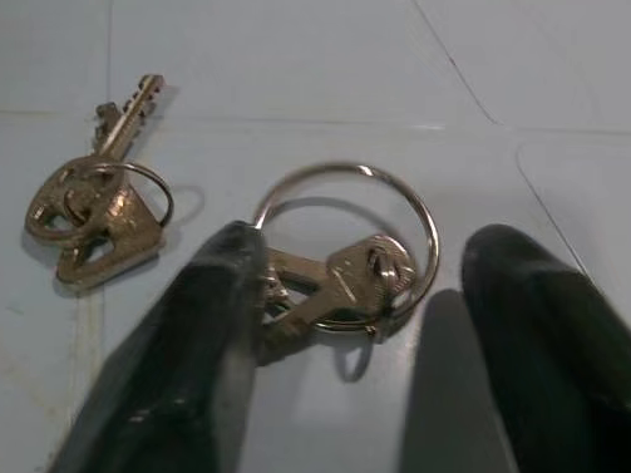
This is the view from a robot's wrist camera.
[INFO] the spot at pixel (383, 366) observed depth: 4 inches
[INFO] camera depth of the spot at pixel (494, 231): 4 inches
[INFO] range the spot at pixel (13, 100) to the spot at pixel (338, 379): 4 inches
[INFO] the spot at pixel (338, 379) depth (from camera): 4 inches
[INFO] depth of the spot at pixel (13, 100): 5 inches
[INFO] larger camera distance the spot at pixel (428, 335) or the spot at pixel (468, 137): the spot at pixel (468, 137)
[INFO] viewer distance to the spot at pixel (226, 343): 3 inches
